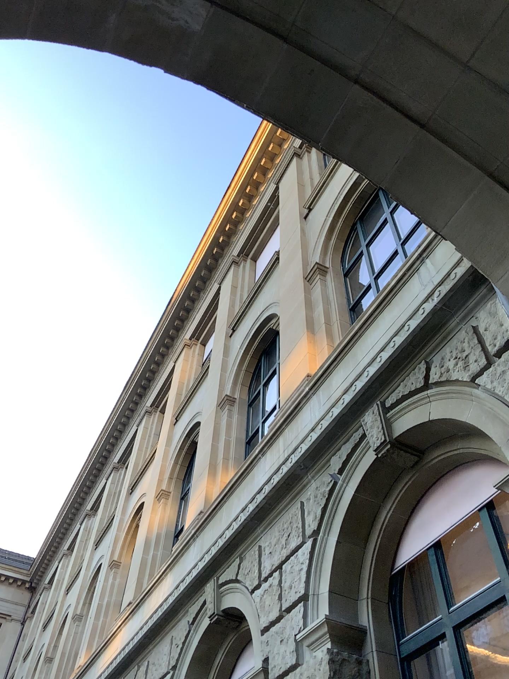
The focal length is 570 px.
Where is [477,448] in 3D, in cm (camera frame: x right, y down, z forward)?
(168, 86, 424)

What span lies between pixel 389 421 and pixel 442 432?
50cm

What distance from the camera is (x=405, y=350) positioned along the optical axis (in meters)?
4.94

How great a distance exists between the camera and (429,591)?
4391 millimetres

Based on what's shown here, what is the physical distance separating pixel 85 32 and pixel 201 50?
56 centimetres

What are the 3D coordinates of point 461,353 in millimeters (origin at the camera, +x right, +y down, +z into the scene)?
(1568, 148, 4262)

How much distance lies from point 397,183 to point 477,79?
58 centimetres

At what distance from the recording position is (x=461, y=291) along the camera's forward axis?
14.5ft

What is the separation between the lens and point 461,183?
277 cm

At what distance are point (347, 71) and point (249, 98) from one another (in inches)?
19.9

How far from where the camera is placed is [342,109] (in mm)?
2885

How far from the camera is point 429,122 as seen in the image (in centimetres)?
281

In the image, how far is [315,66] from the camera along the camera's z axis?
110 inches

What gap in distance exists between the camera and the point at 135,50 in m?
2.45

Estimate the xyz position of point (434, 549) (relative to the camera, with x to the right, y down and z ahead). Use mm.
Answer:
(1451, 1727, 4520)

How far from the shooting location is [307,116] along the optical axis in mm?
2922

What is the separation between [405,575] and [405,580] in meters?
0.04
